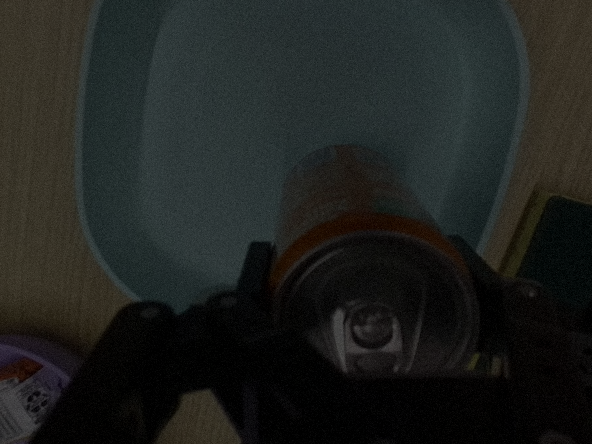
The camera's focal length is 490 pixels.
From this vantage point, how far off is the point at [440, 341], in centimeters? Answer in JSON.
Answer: {"result_cm": 13.6}
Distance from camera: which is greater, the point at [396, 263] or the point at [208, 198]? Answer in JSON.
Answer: {"result": "point at [208, 198]"}
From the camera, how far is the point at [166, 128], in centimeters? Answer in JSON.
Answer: {"result_cm": 23.8}
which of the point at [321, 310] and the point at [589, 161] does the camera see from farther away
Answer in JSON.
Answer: {"result": "point at [589, 161]"}
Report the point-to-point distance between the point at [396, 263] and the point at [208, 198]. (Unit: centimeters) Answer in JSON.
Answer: {"result_cm": 13.9}
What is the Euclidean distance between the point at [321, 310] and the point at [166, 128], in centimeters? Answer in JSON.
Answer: {"result_cm": 14.4}
